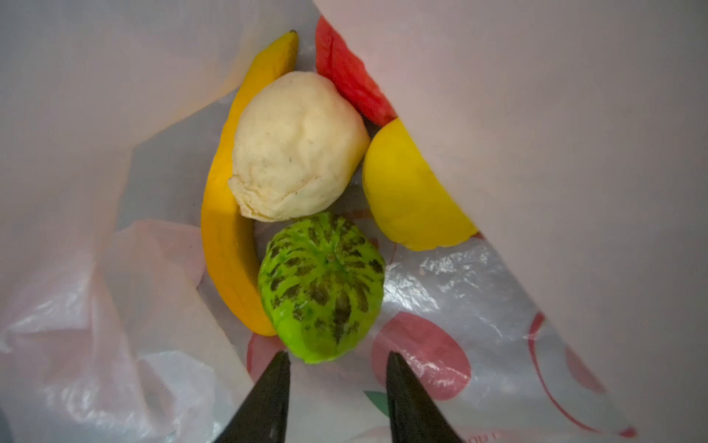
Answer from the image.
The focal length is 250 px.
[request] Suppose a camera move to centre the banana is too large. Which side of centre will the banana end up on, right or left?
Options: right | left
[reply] right
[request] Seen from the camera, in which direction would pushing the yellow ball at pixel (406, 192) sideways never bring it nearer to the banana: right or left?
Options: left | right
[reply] right
